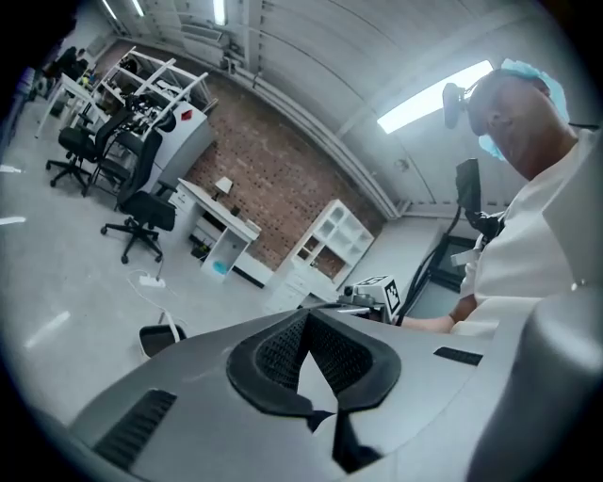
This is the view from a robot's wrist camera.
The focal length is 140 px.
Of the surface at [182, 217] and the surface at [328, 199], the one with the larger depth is the surface at [328, 199].
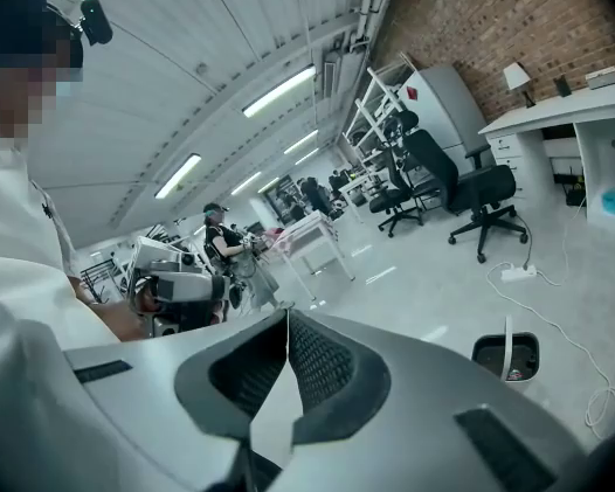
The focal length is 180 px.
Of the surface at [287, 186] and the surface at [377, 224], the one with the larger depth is the surface at [287, 186].
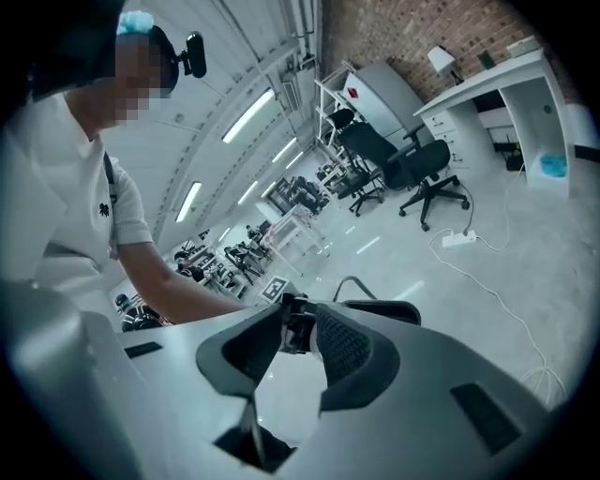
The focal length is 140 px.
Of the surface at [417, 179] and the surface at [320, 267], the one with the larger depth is the surface at [320, 267].
